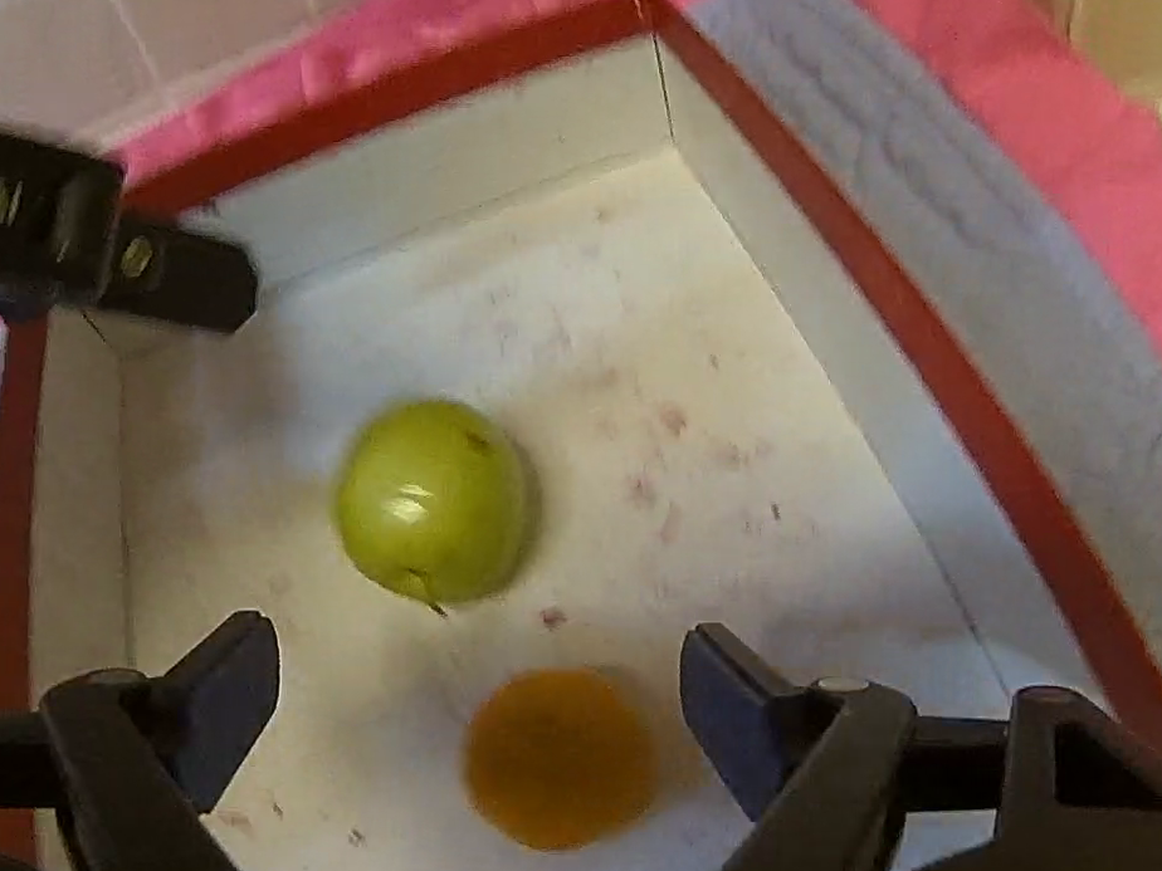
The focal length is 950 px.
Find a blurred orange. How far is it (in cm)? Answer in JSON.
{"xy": [558, 759], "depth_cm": 18.9}
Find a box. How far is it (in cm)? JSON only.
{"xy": [921, 326], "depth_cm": 20.9}
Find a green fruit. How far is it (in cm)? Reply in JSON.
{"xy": [433, 502], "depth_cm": 22.9}
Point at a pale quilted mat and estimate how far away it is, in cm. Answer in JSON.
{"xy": [984, 175], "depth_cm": 26.7}
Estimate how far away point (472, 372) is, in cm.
30.5
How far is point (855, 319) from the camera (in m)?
0.240
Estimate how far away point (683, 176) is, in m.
0.329
